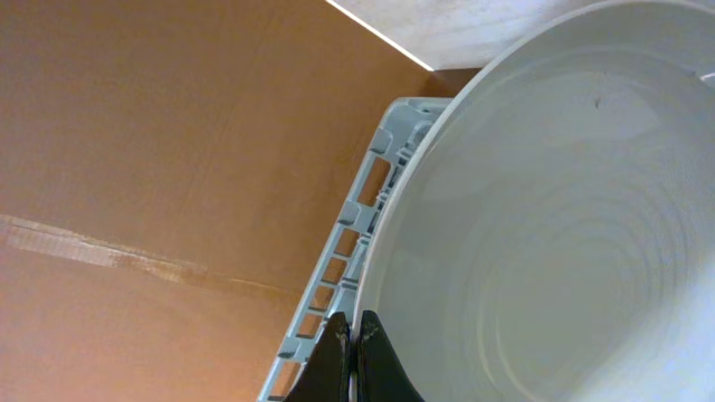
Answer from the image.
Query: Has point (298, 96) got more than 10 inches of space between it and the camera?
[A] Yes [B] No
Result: [A] Yes
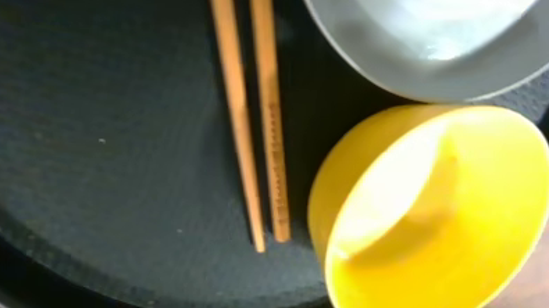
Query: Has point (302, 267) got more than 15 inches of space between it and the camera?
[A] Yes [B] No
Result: [B] No
